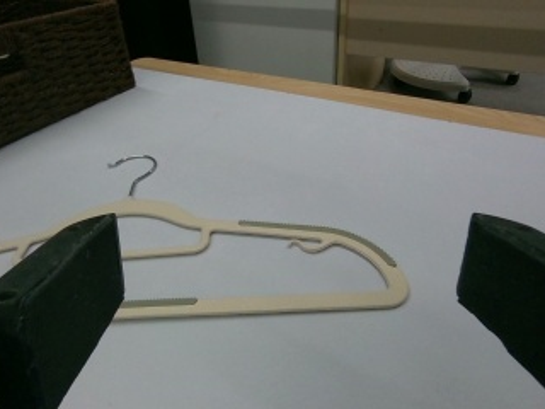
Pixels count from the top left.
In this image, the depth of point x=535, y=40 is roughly 116.7 centimeters.
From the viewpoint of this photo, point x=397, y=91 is 188.9 centimeters away.
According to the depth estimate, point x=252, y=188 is 33.1 centimeters from the camera.
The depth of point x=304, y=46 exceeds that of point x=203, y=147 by 113.1 centimeters.
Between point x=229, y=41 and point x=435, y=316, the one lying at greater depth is point x=229, y=41.
